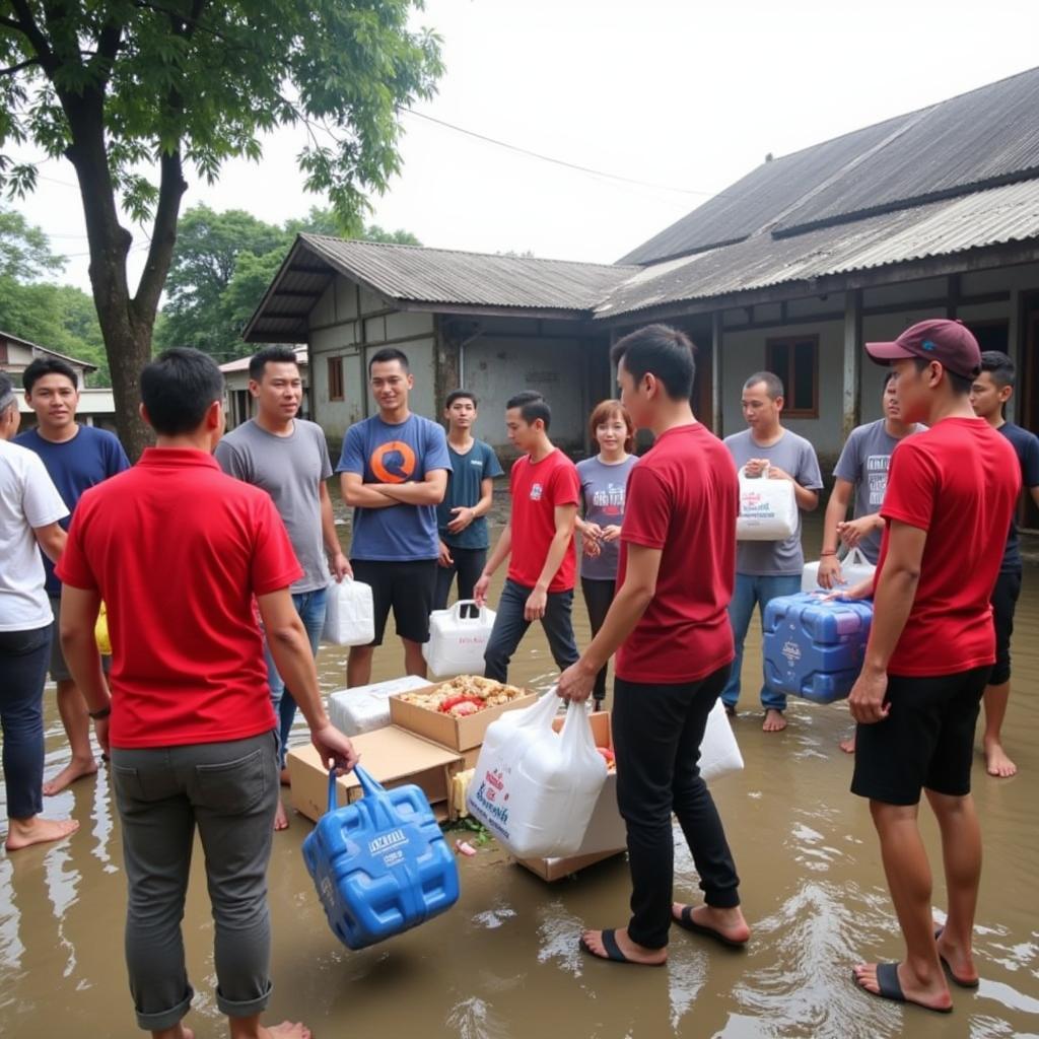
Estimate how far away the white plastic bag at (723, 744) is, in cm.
280.5
